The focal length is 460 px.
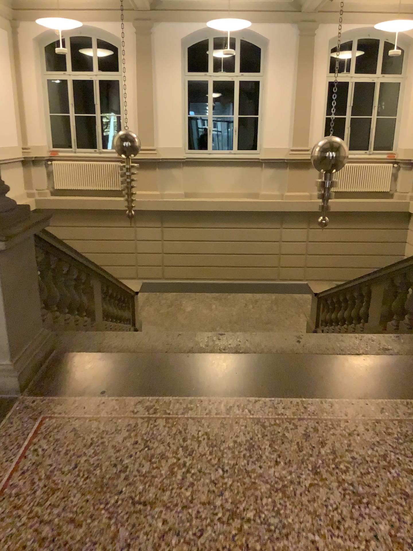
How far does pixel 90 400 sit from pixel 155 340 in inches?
32.4

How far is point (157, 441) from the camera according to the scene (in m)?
2.13

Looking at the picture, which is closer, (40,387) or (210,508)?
(210,508)

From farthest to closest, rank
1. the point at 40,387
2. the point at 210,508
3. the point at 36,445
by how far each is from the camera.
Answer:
the point at 40,387 > the point at 36,445 > the point at 210,508

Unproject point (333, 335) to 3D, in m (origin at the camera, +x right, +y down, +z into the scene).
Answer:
(0.92, 0.48, 3.29)

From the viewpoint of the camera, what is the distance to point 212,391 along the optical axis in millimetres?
2596

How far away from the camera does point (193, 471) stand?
6.34 ft

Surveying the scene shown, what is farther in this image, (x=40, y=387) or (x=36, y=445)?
(x=40, y=387)

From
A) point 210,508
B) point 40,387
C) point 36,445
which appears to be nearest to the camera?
point 210,508

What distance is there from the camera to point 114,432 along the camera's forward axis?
2184mm

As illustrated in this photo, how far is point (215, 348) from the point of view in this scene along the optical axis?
3023 millimetres

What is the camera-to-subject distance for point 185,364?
112 inches

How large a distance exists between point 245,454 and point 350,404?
722 mm

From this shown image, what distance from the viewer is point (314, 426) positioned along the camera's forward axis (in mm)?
2250

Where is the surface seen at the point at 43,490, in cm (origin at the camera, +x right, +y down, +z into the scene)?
(-65, 88, 182)

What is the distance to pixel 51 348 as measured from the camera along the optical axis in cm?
299

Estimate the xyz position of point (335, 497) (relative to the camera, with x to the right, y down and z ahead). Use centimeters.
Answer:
(51, 90, 180)

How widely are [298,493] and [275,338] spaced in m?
1.51

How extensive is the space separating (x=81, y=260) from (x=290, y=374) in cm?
233

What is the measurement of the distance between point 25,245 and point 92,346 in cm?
86

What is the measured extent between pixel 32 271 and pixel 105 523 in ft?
4.86

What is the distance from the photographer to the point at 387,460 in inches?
79.4
